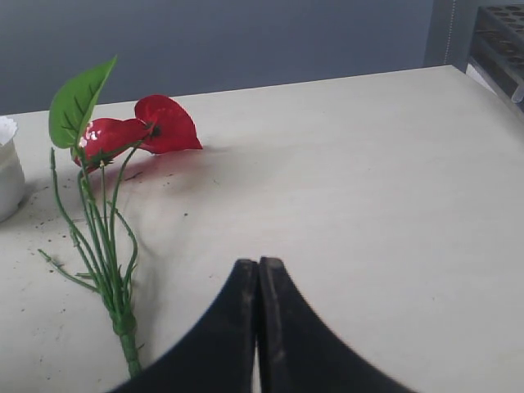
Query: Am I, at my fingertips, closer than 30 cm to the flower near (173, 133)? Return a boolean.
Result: false
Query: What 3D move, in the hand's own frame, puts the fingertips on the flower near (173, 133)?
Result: 10.8 cm left, 5.4 cm down, 41.4 cm forward
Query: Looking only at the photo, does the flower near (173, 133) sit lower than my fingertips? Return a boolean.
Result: false
